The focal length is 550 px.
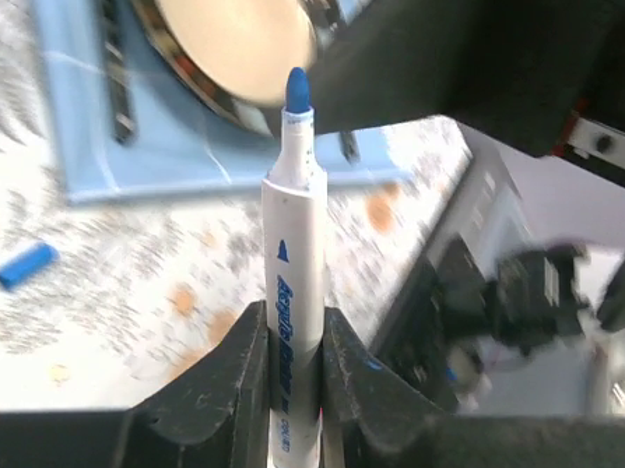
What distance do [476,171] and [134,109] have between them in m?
0.485

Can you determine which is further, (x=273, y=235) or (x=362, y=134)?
(x=362, y=134)

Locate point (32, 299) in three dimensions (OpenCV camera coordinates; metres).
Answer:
(-0.148, 0.035, 0.285)

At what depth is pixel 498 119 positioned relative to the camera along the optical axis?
0.594ft

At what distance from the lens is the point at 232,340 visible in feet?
0.366

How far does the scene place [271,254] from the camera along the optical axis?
107mm

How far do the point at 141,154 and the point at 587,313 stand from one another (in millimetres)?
368

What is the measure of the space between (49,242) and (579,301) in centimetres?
40.3

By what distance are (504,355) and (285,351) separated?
60.7 cm

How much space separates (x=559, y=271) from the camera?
18.61 inches

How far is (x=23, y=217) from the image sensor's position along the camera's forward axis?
0.291 meters

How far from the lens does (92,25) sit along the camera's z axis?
33.9 cm

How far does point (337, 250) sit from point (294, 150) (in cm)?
38.4

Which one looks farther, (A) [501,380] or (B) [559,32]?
(A) [501,380]

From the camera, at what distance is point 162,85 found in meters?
0.370

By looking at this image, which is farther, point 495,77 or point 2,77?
point 2,77

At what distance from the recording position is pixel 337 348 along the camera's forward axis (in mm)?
107

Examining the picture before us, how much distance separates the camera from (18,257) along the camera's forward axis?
0.281m

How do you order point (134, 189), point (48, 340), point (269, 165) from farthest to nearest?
1. point (269, 165)
2. point (134, 189)
3. point (48, 340)

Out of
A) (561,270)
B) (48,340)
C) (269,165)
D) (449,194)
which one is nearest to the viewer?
(48,340)

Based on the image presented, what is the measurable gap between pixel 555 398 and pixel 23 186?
2.374 feet

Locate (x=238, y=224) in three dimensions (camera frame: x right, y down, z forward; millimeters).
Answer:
(-54, -7, 401)

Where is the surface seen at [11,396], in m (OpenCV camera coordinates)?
(-0.151, 0.081, 0.268)
